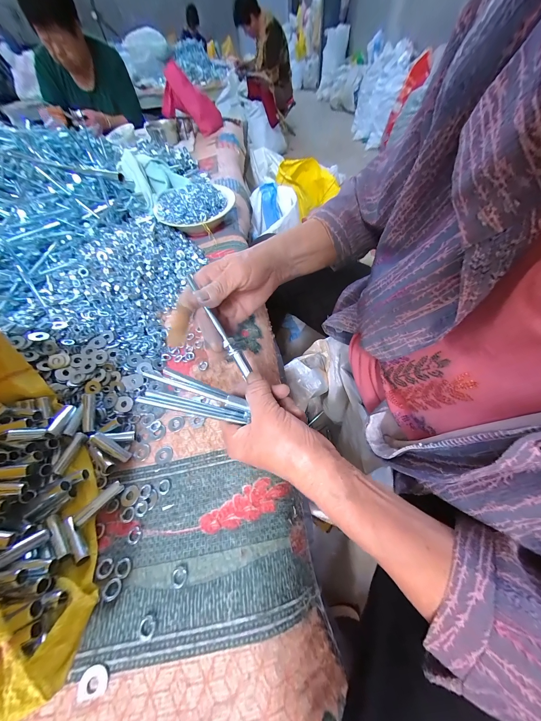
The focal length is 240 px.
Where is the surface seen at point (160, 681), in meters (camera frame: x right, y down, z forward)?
(-0.076, 0.222, 0.168)

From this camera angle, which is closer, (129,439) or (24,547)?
(24,547)

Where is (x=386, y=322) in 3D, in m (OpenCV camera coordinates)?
(0.119, -0.039, 0.249)

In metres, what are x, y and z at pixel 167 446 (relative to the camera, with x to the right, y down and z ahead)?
(-0.115, 0.096, 0.271)

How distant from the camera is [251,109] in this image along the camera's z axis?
6.188 ft

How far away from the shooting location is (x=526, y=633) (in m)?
0.143

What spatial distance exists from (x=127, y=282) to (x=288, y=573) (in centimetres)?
43.4

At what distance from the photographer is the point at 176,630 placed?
0.181 meters

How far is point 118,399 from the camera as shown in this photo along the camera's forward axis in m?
0.291

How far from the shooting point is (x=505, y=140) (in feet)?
0.399

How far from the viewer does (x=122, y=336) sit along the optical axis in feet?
1.115

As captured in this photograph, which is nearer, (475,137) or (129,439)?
(475,137)

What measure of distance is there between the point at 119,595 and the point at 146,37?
297.1 centimetres

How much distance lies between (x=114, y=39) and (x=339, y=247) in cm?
271.5

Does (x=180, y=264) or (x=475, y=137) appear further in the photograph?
(x=180, y=264)

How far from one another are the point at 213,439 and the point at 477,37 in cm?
34.8

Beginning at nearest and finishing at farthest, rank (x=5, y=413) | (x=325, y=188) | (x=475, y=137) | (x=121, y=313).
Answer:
(x=475, y=137)
(x=5, y=413)
(x=121, y=313)
(x=325, y=188)

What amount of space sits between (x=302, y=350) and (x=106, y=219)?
2.346 feet

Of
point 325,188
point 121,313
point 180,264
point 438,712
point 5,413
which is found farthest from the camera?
point 325,188

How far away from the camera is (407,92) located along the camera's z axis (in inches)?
62.39

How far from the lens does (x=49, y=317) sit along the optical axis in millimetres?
324

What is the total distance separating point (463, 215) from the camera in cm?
15.0

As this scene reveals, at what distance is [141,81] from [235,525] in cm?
267.1
